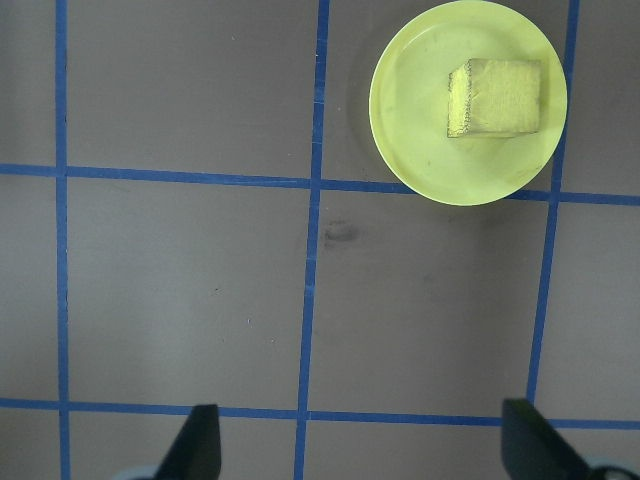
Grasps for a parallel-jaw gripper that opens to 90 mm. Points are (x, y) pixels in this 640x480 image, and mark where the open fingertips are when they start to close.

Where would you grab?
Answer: [[485, 152], [497, 51]]

